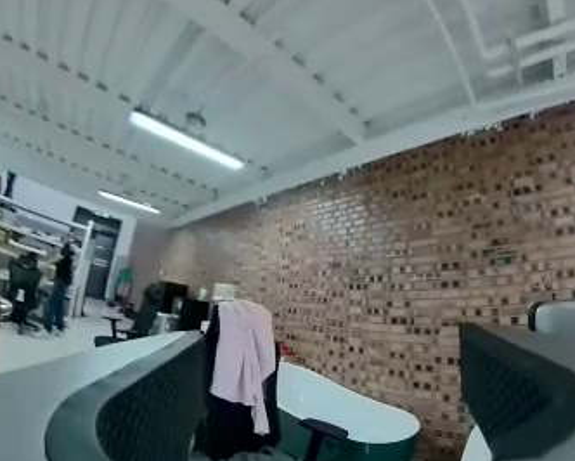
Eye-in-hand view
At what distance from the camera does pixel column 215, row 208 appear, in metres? 4.55 m
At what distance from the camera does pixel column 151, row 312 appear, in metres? 2.98 m
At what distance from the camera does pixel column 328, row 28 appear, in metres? 1.47 m
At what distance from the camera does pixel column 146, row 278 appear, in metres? 6.22 m
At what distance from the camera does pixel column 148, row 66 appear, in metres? 2.04 m
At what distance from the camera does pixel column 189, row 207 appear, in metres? 5.65 m
